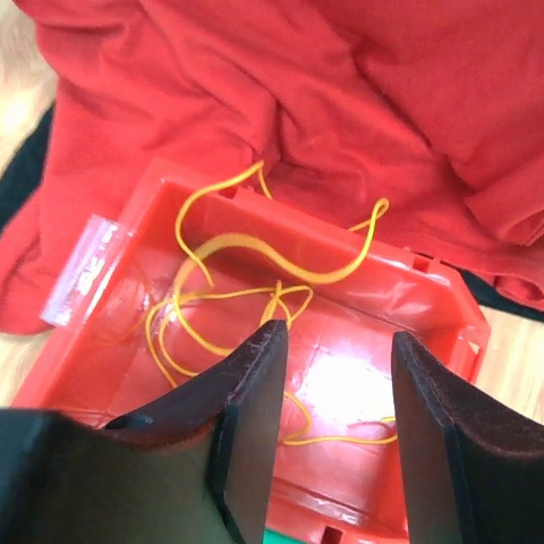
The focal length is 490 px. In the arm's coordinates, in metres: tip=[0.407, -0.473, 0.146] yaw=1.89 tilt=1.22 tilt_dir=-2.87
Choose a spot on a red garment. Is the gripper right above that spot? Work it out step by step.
Red garment: pixel (474, 108)
Spot straight below the gripper: (312, 388)
Offset right in the image ≈ 0.069 m
Offset up in the image ≈ 0.126 m
Image right, in the arm's axes = (cos(yaw), sin(yaw)) = (cos(1.89), sin(1.89)) = (-0.314, 0.949)
Image up, in the arm's axes = (-sin(yaw), cos(yaw)) = (-0.949, -0.314)
Move = offset right × image right + offset up × image up = 0.069 × (-0.314, 0.949) + 0.126 × (-0.949, -0.314) = (-0.141, 0.026) m
Target = tip + move = (0.407, -0.473) + (-0.141, 0.026) = (0.266, -0.447) m
Distance to move = √((-0.141)² + 0.026²) = 0.143 m
Lined up (within 0.02 m)? 0.143 ≥ 0.02, so no
